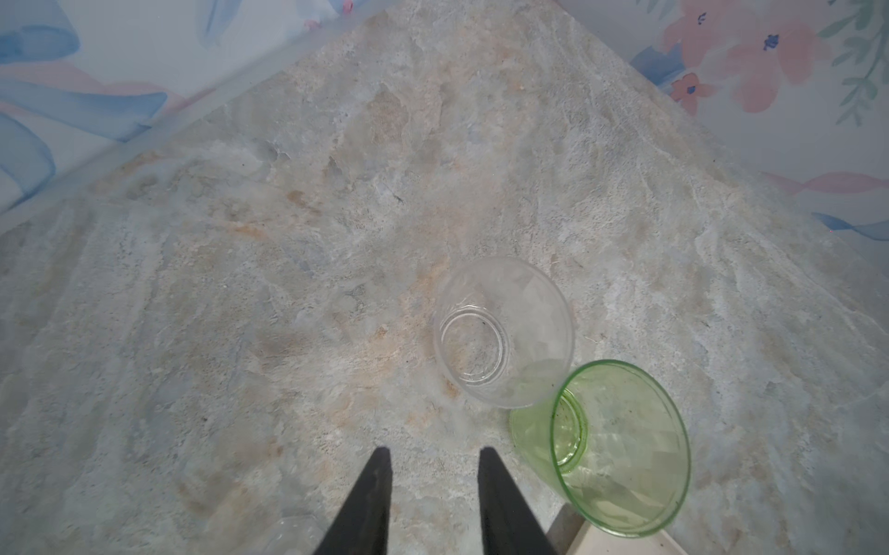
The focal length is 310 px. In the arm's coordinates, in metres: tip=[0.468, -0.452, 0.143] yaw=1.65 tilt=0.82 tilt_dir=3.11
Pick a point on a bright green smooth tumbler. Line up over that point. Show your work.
Bright green smooth tumbler: pixel (600, 440)
Going straight down, the gripper lands at: (413, 431)
Offset right in the picture: about 0.138 m
Offset up in the picture: about -0.009 m
Picture right, in the arm's axes = (cos(yaw), sin(yaw)) = (cos(1.65), sin(1.65)) = (-0.079, 0.997)
Picture up, in the arm's axes = (-sin(yaw), cos(yaw)) = (-0.997, -0.079)
Move = offset right * picture right + offset up * picture up = 0.138 * (-0.079, 0.997) + (-0.009) * (-0.997, -0.079) = (-0.002, 0.138) m
New position = tip + move = (0.468, -0.452) + (-0.002, 0.138) = (0.466, -0.314) m
Length of the move = sqrt((-0.002)^2 + 0.138^2) = 0.138 m
Lined up before moving (within 0.02 m)? 0.138 >= 0.02, so no
